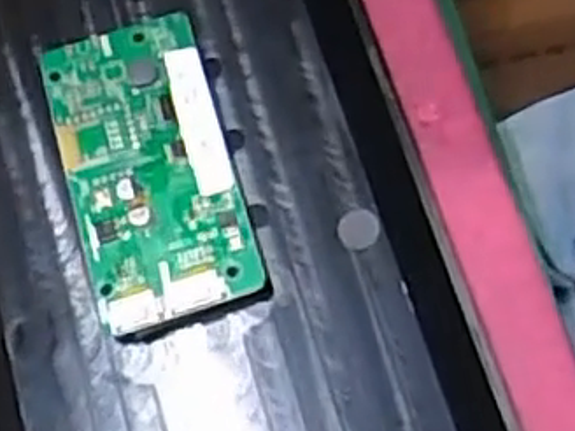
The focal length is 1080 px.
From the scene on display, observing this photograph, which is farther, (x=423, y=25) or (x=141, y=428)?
(x=423, y=25)

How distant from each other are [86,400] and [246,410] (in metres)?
0.05

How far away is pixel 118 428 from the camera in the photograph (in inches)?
12.24

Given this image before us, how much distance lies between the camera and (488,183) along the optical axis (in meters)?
0.33

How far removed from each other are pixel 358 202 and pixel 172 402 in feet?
0.26

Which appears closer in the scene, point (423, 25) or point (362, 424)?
point (362, 424)

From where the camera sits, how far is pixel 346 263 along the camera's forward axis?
31.9cm

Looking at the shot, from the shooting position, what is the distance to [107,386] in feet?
1.03

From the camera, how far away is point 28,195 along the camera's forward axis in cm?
33.4

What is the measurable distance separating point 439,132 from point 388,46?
34 millimetres

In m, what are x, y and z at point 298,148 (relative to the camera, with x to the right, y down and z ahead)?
(0.004, -0.021, 0.330)

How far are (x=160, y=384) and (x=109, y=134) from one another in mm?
77

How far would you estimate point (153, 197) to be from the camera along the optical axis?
32.1cm

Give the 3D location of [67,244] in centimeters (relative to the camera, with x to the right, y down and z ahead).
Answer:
(-6.5, 0.8, 32.8)

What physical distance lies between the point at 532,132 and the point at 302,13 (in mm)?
221

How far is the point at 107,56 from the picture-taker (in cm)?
33.9

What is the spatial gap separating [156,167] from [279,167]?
3.7 centimetres

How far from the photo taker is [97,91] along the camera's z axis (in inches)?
13.24

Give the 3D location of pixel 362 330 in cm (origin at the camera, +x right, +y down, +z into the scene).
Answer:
(2.2, 3.3, 31.4)

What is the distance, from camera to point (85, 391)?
1.035 ft
